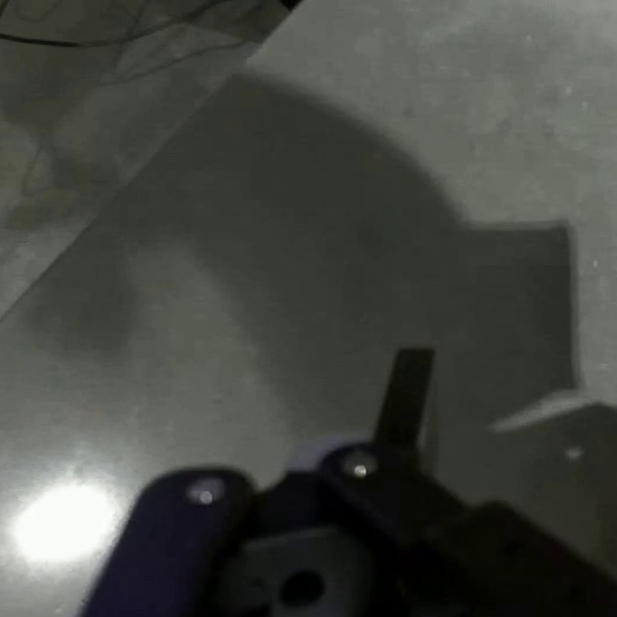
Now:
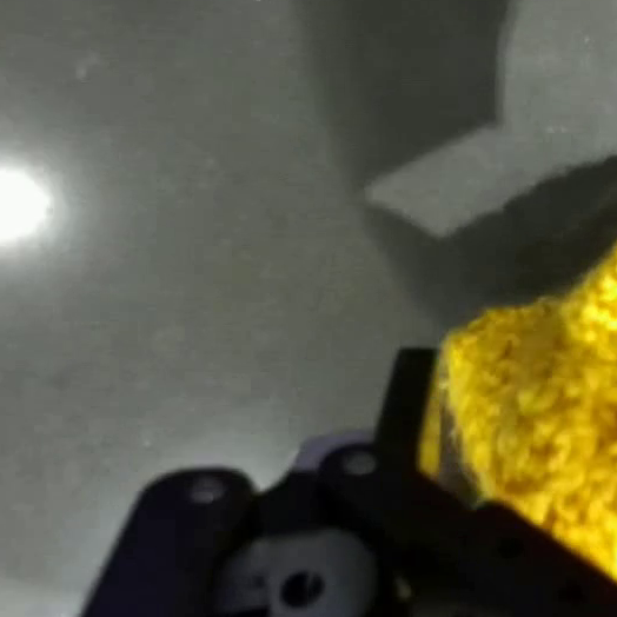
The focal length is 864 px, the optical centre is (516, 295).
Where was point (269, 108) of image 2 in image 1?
[280, 441]
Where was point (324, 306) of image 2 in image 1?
out of view
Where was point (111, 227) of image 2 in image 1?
out of view
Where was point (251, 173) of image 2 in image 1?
hidden
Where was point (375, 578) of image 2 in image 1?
on the gripper
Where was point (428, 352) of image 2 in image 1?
on the gripper
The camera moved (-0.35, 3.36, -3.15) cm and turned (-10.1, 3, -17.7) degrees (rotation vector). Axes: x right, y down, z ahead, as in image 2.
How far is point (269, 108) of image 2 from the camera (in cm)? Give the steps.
Same point in image 1: (280, 441)
Lens distortion: small
With the camera's turn undone = (280, 441) rotated by (10.1, -3, 17.7) degrees = (223, 205)
Shift in y = 205 − 108 = 97 px
Pixels from centre = 205 − 295 = -90 px
Depth = (focal length × move down − pixels from centre × move ahead) ÷ shift = (864 × 3.36 − (-90) × (-3.15)) ÷ 97 = (2903.04 − 283.5) ÷ 97 = 2619.54 ÷ 97 = 27.0 cm
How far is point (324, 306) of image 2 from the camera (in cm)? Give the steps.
Same point in image 1: out of view, so can't triangulate
Depth by eye ≈ 27.7 cm
